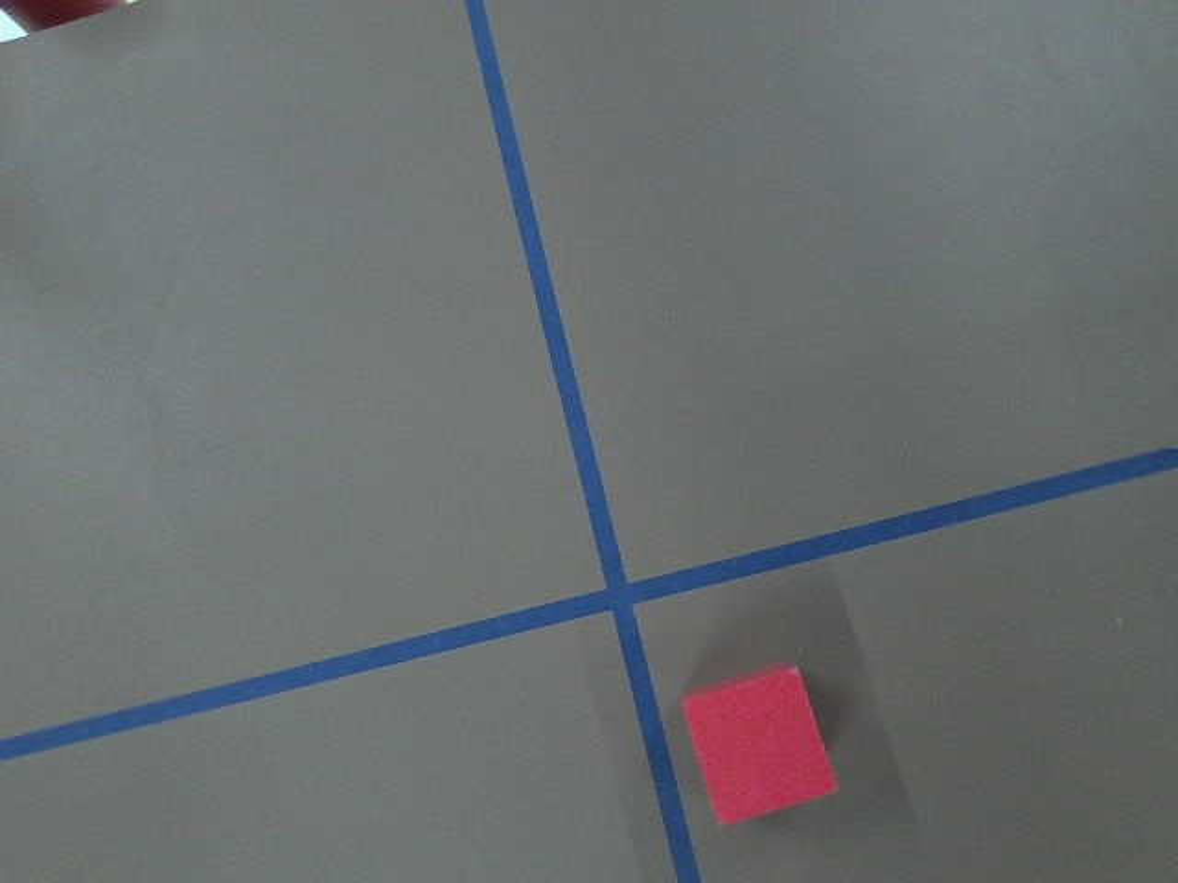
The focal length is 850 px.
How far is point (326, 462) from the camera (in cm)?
43.4
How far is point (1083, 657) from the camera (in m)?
0.384
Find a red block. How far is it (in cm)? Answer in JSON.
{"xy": [755, 727], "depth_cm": 34.2}
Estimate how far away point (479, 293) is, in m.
0.443
